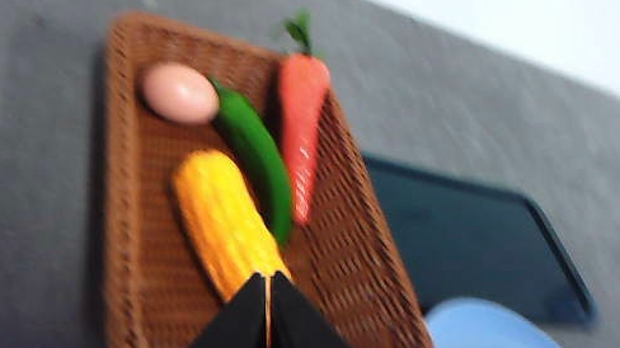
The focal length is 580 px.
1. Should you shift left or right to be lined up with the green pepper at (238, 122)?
Left
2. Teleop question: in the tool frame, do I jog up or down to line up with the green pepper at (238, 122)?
Down
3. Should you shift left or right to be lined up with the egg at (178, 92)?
Left
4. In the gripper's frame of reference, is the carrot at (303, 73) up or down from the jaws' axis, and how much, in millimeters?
35 mm down
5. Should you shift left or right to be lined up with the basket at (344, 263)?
Right
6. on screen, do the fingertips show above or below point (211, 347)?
Above
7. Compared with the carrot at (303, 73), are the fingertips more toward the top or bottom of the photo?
Bottom
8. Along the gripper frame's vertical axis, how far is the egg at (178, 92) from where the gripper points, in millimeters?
40 mm down
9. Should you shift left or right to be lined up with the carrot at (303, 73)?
Right
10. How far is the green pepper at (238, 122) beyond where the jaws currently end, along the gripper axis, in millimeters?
324 mm
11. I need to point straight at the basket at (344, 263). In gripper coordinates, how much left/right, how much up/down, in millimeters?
53 mm right, 146 mm down
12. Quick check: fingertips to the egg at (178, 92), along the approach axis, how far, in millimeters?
316 mm
